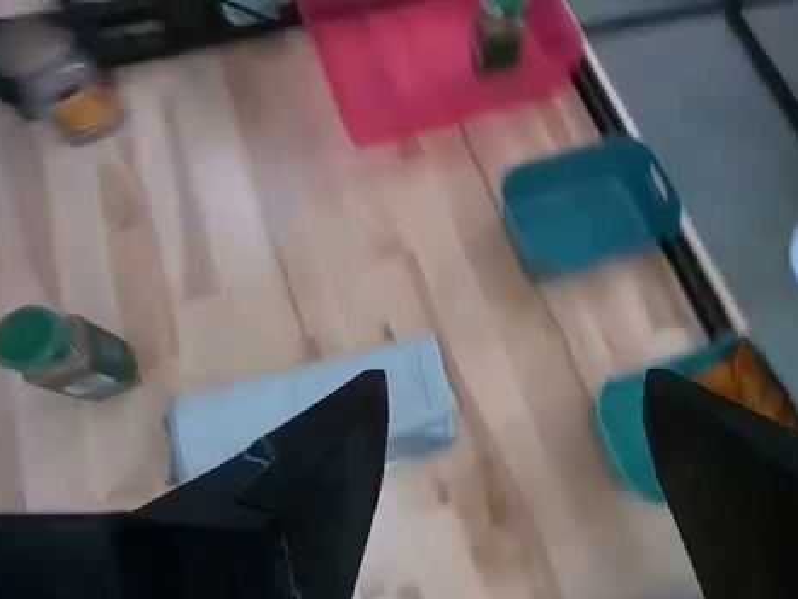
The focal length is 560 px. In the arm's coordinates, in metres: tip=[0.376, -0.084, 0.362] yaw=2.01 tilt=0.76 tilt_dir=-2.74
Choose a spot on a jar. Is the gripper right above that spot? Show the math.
Jar: pixel (72, 359)
Where the gripper would land: (470, 504)
Gap right in the image ~ -0.280 m
Gap up in the image ~ 0.085 m
Image right, in the arm's axes = (cos(yaw), sin(yaw)) = (cos(2.01), sin(2.01)) = (-0.425, 0.905)
Image up, in the arm's axes = (-sin(yaw), cos(yaw)) = (-0.905, -0.425)
Move = gap right * image right + gap up * image up = -0.280 * (-0.425, 0.905) + 0.085 * (-0.905, -0.425) = (0.042, -0.290) m
New position = tip + move = (0.376, -0.084) + (0.042, -0.290) = (0.418, -0.374) m
Distance to move = sqrt(0.042**2 + (-0.290)**2) = 0.293 m
Lined up (within 0.02 m)? 0.293 >= 0.02, so no
